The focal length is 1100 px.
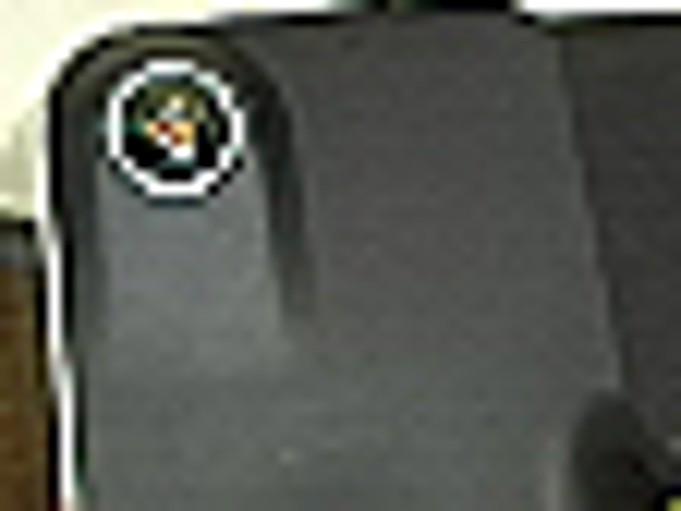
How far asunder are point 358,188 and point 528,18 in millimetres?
114

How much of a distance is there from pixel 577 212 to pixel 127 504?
0.738ft

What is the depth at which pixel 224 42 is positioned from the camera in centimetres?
47.2

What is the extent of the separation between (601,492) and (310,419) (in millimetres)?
121

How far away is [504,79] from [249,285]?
147 millimetres

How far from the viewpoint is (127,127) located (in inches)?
17.68

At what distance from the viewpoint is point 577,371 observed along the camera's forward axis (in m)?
0.456

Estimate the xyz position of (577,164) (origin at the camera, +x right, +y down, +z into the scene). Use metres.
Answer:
(0.103, -0.039, 0.486)

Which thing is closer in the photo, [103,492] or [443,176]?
[103,492]

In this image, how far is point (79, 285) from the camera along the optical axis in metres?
0.436

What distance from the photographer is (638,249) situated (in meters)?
0.517

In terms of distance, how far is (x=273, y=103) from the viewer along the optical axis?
471mm

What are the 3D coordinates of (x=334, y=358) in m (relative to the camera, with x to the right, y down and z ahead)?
(-0.003, 0.042, 0.444)

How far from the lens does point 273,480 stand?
0.426 metres

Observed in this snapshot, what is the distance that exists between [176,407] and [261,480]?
0.145 ft

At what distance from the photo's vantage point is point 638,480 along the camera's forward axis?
441 mm

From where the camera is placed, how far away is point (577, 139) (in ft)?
1.750

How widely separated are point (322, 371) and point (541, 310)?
0.317 feet

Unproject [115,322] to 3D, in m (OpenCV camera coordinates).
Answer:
(-0.089, 0.027, 0.436)
